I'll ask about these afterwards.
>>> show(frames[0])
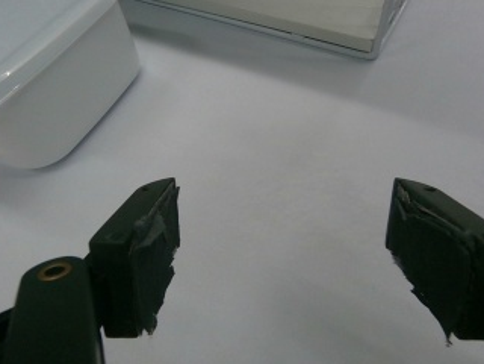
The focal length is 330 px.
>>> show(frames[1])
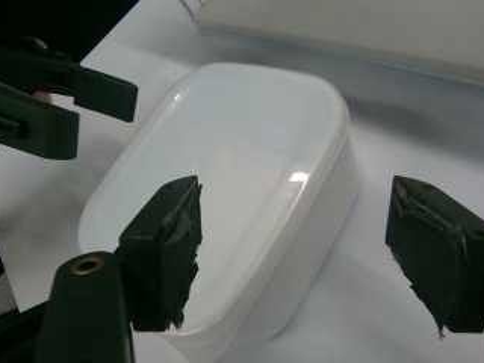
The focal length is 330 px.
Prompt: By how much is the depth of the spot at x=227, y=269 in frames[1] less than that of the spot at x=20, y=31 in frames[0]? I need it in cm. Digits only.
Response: 5.8

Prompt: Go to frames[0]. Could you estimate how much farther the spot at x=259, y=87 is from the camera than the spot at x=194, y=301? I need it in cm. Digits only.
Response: 7.2

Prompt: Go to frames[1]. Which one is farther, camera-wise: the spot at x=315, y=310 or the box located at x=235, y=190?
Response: spot at x=315, y=310

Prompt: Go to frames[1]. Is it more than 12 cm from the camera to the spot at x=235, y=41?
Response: Yes

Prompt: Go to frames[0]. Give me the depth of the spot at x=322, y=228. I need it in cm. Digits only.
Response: 16.7

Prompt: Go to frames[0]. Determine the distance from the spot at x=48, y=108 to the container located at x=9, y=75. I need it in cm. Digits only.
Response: 2.7

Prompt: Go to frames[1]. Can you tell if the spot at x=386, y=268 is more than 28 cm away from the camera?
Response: No

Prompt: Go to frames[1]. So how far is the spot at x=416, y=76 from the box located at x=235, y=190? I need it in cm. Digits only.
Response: 13.9

